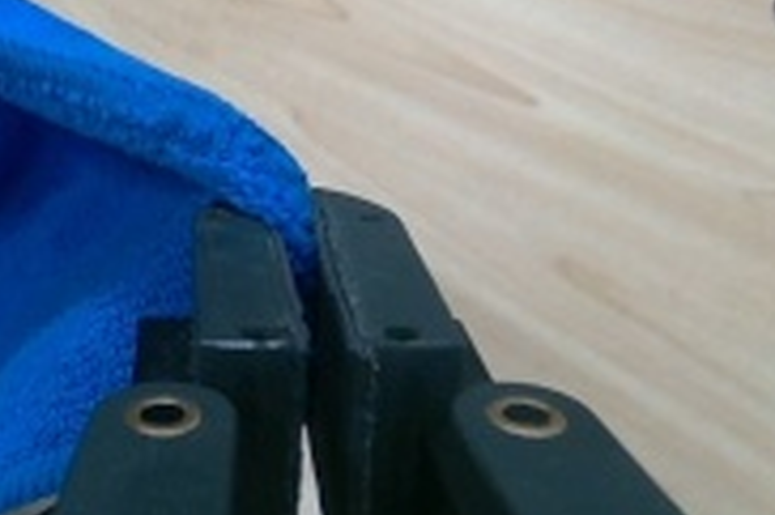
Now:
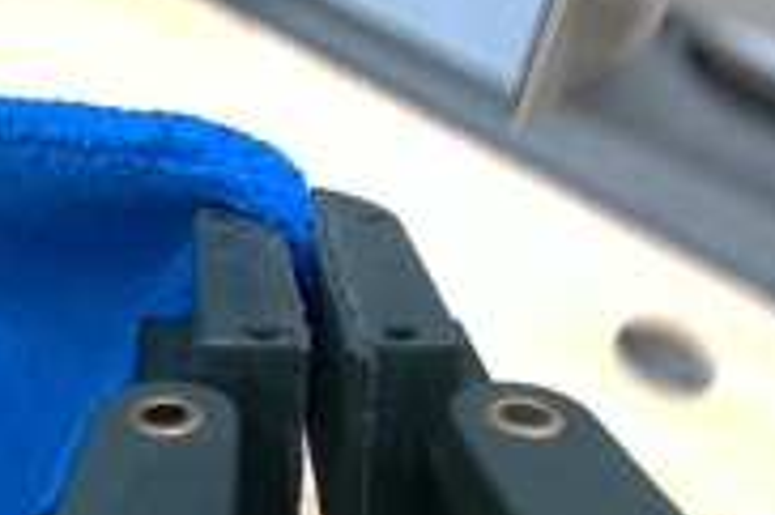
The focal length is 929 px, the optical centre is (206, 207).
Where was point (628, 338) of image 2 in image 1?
out of view
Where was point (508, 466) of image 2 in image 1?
on the gripper
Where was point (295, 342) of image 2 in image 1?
on the gripper
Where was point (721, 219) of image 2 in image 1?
out of view
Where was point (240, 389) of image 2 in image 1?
on the gripper
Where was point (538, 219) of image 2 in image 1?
out of view
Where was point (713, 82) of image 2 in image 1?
out of view
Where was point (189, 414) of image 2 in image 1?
on the gripper
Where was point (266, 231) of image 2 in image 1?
on the gripper
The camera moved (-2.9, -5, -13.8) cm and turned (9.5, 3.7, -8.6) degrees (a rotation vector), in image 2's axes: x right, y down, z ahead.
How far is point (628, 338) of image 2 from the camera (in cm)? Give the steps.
In image 1: out of view, so can't triangulate
Estimated depth ≈ 47.3 cm
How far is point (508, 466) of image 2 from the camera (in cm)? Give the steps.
In image 1: it moves with the camera, so can't triangulate
Estimated depth ≈ 6.2 cm
